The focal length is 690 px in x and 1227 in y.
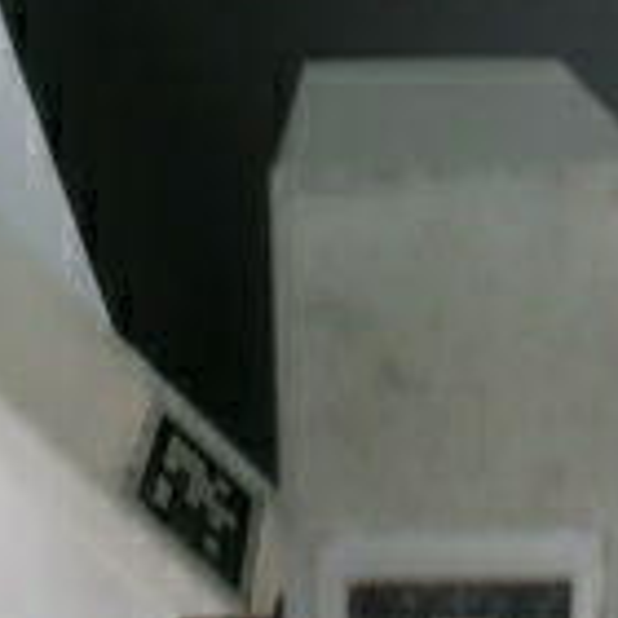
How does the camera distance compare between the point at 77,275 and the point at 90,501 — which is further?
the point at 77,275

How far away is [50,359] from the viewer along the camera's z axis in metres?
0.126

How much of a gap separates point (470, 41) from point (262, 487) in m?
0.065

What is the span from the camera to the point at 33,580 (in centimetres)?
14.7

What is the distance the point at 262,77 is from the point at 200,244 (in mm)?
23

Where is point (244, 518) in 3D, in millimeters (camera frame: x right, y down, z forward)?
(-12, 22, 134)

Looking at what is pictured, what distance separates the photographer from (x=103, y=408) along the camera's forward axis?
0.127 metres

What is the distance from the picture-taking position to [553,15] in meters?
0.132

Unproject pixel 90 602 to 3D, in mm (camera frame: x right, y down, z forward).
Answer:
(-44, 33, 147)

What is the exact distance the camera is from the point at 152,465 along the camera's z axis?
0.126 meters

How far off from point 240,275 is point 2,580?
0.058m

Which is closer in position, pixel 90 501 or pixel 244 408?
pixel 90 501

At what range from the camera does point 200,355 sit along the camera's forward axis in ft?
0.477

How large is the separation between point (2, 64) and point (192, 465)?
5.5 centimetres

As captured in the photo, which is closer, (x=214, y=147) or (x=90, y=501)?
(x=90, y=501)

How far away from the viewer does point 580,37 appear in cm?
13.2

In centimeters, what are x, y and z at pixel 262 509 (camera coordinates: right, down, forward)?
(-0.9, 2.2, 13.9)

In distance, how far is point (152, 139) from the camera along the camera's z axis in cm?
13.8

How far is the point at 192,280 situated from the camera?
143 millimetres

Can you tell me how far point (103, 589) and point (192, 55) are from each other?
0.206 ft

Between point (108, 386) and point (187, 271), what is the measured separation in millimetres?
20
